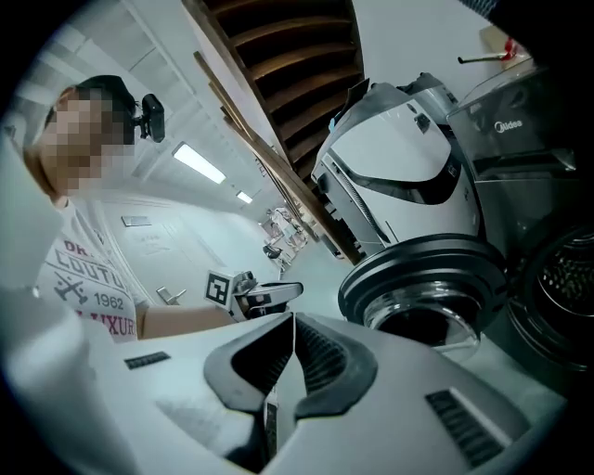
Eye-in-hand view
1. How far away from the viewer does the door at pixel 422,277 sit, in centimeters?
approx. 20.4 centimeters
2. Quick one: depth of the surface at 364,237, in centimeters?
approx. 83.8 centimeters
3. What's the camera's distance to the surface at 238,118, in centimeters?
approx. 99.5 centimeters
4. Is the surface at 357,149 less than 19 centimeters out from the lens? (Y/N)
N
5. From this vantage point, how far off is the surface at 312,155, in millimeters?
approx. 1427 millimeters
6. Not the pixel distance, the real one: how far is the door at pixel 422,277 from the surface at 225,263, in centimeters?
approx. 176.9 centimeters
